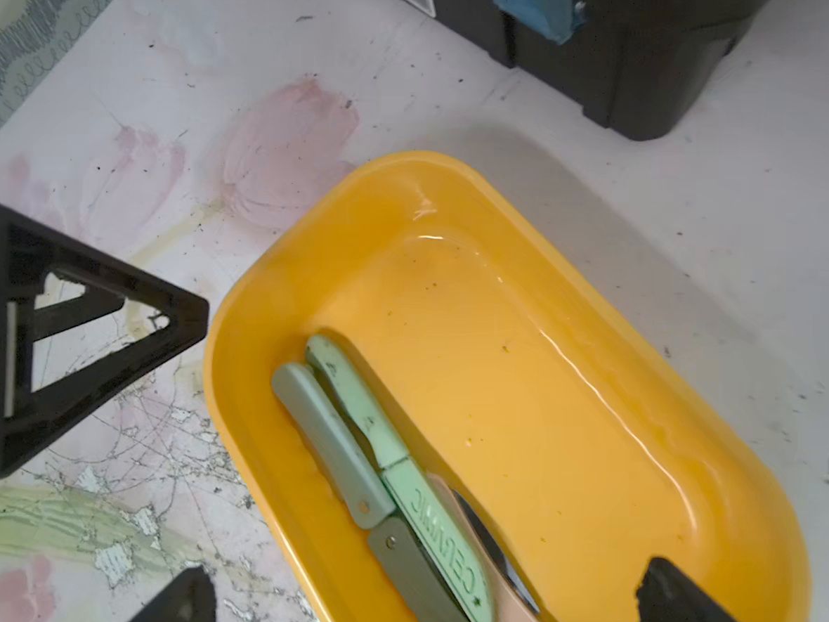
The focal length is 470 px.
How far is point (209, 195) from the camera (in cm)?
33.4
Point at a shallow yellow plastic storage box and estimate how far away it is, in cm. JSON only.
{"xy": [532, 399], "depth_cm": 24.6}
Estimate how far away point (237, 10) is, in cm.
36.5
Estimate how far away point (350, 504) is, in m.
0.241
